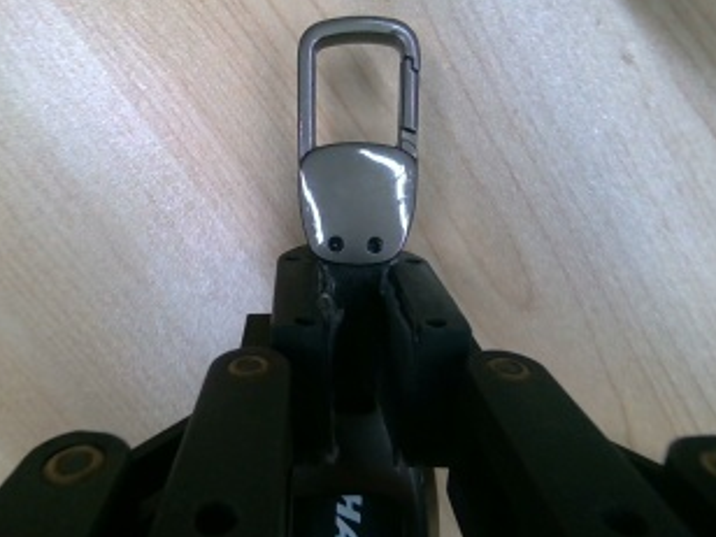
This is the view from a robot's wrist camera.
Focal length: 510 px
I need to know if point column 554, row 301 is closer than 240 mm to the camera. Return JSON. Answer: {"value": true}
Find the depth of point column 589, row 449. Use mm. Return JSON. Answer: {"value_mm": 59}
Estimate the camera's range to point column 689, row 205. Use mm. Return JSON. Answer: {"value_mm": 112}
